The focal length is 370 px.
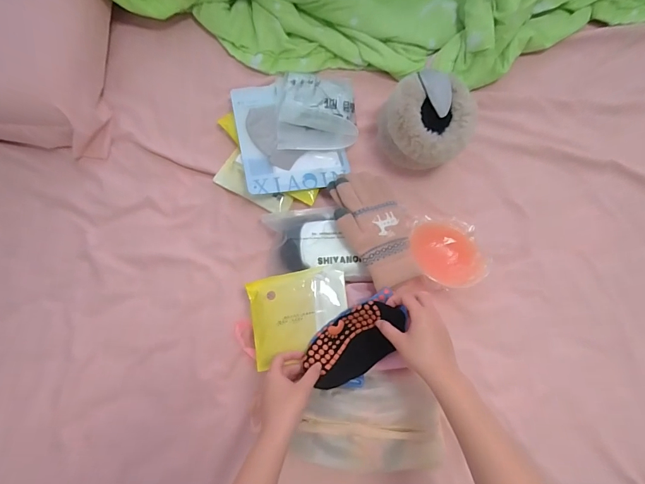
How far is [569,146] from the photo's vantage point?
66.3 centimetres

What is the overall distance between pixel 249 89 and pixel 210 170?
0.16m

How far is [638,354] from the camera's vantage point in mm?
609

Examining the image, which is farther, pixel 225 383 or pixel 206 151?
pixel 206 151

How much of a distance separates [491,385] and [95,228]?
0.69 metres

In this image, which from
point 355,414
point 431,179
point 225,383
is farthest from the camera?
point 431,179

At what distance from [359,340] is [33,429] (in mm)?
514

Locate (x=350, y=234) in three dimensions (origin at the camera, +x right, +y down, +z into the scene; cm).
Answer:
(4.3, -1.2, 55.9)

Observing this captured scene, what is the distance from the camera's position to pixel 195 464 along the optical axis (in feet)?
1.86

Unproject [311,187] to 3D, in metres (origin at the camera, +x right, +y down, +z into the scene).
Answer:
(-0.018, -0.090, 0.620)

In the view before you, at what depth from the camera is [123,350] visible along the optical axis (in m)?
0.60

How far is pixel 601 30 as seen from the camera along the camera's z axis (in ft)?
2.31

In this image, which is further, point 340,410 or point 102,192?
point 102,192

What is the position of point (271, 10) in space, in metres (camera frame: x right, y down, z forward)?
(-0.093, -0.421, 0.681)

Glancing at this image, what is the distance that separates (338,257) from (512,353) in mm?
320

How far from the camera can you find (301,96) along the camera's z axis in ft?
2.14

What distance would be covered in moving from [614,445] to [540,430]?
0.12 meters

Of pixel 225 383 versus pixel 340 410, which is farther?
pixel 225 383

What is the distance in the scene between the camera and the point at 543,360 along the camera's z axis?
1.975ft

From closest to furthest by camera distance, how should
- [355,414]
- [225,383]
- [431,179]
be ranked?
[355,414] < [225,383] < [431,179]

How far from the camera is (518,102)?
26.57 inches

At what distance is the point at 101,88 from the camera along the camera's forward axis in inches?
26.10

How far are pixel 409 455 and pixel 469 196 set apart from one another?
1.369 ft
